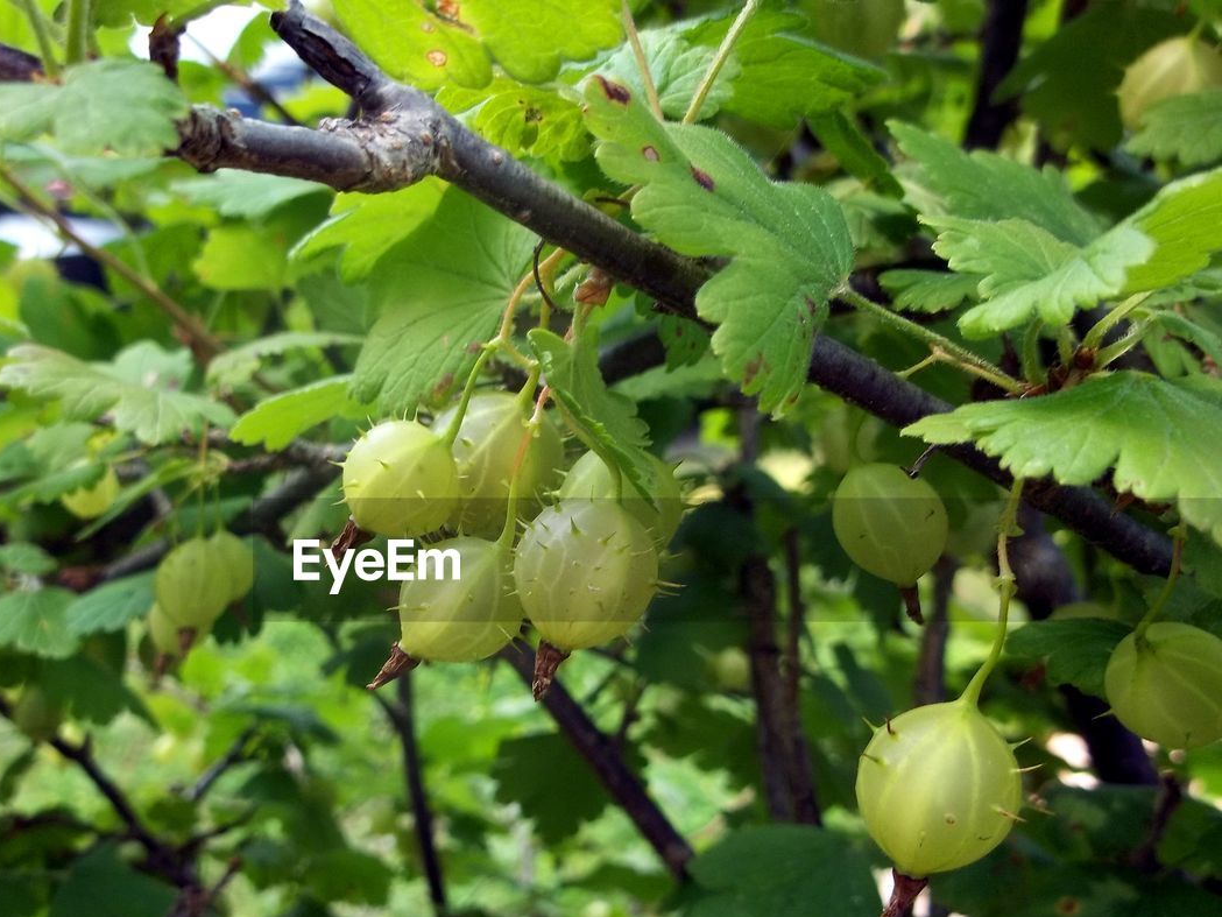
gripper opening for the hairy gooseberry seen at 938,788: 16 mm
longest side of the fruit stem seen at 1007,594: 23 mm
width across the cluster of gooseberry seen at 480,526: 35 mm
